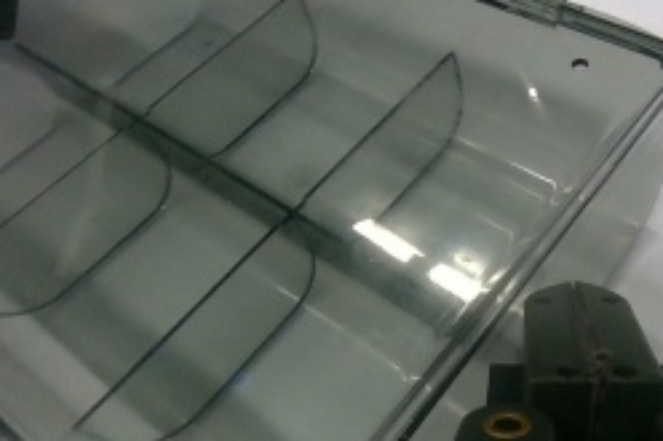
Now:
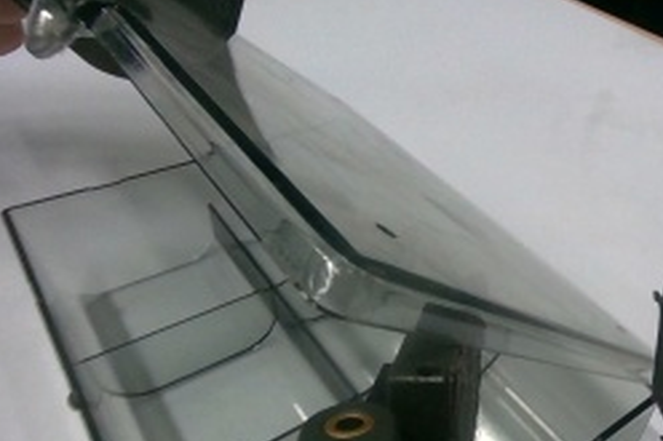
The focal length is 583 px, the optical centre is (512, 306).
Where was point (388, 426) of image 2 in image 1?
on the gripper
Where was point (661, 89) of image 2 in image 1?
out of view
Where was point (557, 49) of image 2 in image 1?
out of view
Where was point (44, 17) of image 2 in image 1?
out of view
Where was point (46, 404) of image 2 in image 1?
out of view
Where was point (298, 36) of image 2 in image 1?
out of view
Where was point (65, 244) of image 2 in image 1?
out of view
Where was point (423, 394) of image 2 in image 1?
on the gripper
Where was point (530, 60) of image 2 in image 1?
out of view
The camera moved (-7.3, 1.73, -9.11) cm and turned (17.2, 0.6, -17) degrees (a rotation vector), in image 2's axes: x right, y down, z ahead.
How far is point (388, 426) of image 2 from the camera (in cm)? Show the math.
Same point in image 1: it moves with the camera, so can't triangulate
Estimated depth ≈ 7.0 cm
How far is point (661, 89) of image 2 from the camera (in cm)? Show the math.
Same point in image 1: out of view, so can't triangulate
Estimated depth ≈ 42.7 cm
